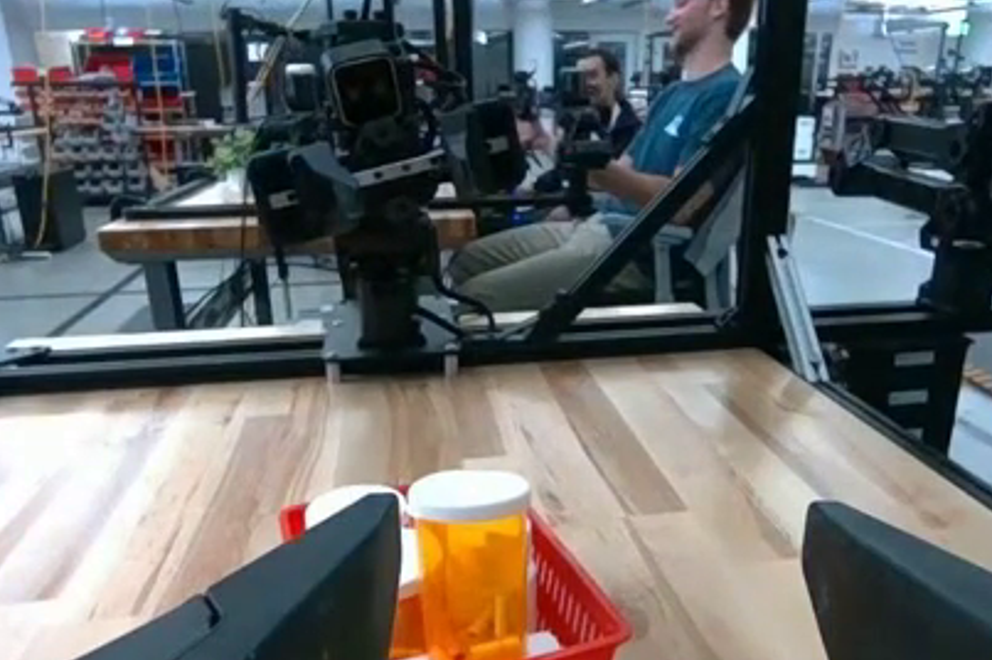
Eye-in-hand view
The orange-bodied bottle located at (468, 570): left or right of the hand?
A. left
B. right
A
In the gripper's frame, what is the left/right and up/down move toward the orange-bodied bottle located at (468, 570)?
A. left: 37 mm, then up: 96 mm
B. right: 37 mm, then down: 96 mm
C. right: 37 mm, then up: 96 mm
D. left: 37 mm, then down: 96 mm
D
